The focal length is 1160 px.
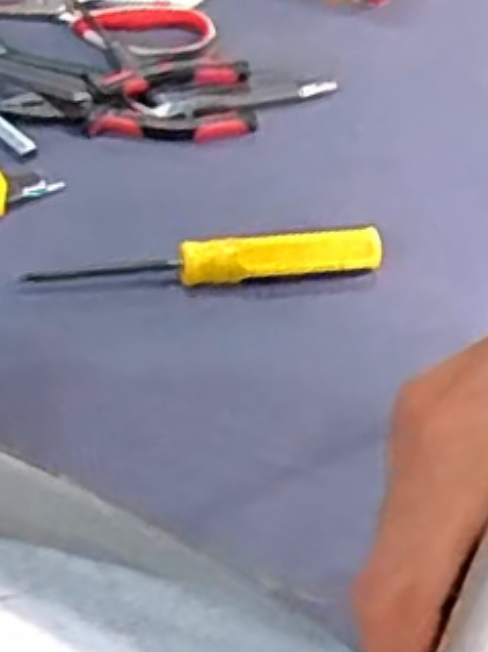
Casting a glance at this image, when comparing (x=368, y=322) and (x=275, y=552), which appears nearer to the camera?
(x=275, y=552)

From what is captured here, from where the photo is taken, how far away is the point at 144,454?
56.3cm

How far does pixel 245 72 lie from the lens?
0.741 m

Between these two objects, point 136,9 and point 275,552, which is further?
point 136,9

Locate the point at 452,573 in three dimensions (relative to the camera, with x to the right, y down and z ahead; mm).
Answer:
(47, 56, 266)

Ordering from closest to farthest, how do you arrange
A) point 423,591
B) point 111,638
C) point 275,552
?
1. point 423,591
2. point 111,638
3. point 275,552

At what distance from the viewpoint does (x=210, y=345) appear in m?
0.618

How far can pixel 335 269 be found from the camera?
2.142 ft

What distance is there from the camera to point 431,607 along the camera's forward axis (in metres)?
0.266

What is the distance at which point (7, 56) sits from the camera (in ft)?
2.431

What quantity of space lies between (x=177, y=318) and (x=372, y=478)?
0.448 ft

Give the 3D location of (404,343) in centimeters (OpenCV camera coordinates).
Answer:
(8.8, 1.0, 64.4)

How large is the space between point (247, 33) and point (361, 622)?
0.590 meters

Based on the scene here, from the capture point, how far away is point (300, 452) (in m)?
0.585

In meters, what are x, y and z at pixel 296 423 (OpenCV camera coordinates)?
(0.027, 0.050, 0.598)

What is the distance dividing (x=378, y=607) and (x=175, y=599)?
0.087 metres

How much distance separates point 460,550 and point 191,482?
303mm

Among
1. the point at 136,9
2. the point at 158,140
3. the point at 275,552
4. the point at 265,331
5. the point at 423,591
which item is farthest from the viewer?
the point at 136,9

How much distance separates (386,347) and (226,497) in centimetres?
13.8

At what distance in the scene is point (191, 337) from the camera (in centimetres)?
61.8

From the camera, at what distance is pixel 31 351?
23.52 inches

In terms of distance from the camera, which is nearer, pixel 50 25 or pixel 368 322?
pixel 368 322

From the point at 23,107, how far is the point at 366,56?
239mm
